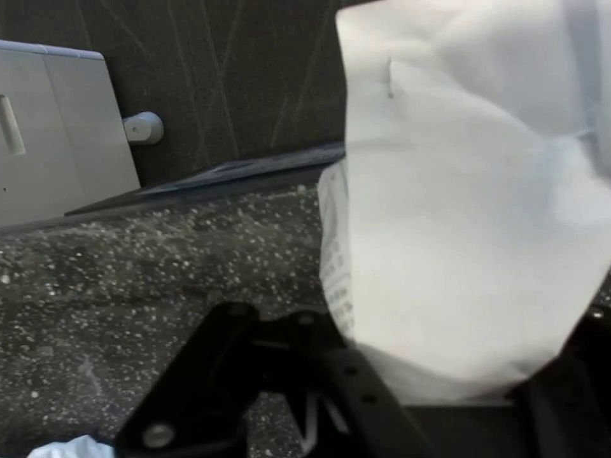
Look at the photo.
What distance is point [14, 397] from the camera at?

11.0 inches

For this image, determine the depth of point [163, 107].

44.9 inches

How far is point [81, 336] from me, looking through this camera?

10.0 inches

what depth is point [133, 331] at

9.6 inches

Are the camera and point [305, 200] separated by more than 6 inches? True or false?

true

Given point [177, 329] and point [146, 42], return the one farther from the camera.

point [146, 42]

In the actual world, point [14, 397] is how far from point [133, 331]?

4.1 inches

